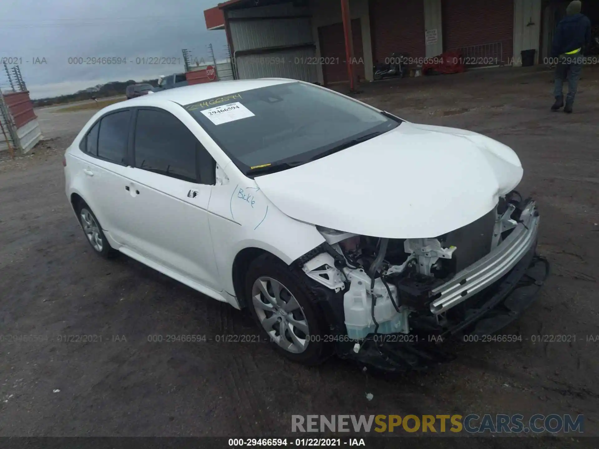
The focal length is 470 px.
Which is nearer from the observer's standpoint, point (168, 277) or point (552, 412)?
point (552, 412)

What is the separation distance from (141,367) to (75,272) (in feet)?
7.39

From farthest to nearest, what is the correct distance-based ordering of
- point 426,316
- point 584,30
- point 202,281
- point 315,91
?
point 584,30 > point 315,91 > point 202,281 > point 426,316

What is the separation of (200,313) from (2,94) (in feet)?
42.4

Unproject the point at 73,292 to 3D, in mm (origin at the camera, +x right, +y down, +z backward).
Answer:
(-2246, 681, -4660)

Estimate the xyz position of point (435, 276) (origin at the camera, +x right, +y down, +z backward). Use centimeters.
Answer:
(76, 29, -264)

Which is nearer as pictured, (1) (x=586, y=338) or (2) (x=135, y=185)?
(1) (x=586, y=338)

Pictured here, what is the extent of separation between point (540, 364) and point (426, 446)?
0.96 metres

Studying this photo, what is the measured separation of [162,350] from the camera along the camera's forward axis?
3541mm

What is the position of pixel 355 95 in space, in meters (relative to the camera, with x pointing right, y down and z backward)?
(1.95, -4.46, -16.20)

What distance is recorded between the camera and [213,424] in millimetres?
2762

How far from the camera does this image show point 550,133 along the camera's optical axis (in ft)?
25.1

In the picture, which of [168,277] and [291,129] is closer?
[291,129]

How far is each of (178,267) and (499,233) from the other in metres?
2.40

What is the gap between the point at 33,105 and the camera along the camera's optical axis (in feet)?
57.2

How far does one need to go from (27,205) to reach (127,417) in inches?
252

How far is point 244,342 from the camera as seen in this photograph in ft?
11.4

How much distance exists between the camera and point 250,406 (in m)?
2.86

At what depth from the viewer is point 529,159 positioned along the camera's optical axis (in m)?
6.54

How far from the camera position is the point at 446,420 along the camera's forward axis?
2.56 metres

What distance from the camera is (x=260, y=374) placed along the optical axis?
10.2 ft

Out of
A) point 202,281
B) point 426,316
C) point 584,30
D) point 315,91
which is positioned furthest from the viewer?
point 584,30

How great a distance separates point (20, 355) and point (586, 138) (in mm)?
7683
